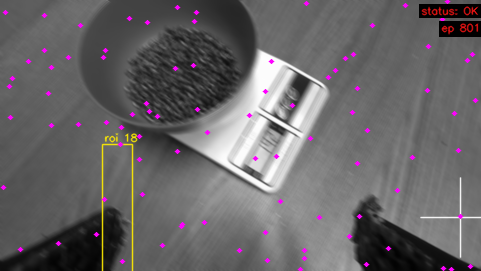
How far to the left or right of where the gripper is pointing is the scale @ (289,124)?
6 cm to the right
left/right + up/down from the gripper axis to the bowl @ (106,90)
13 cm to the left, 1 cm up
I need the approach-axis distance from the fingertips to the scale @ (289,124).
19 cm
